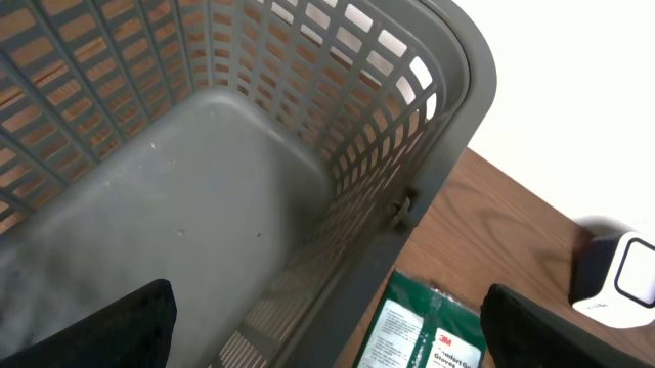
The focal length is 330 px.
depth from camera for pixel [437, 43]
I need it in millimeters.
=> 245 millimeters
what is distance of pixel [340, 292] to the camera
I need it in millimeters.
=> 151 millimeters
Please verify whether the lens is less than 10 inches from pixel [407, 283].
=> no
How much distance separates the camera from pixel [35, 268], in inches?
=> 13.4 inches
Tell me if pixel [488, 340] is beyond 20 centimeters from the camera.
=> no
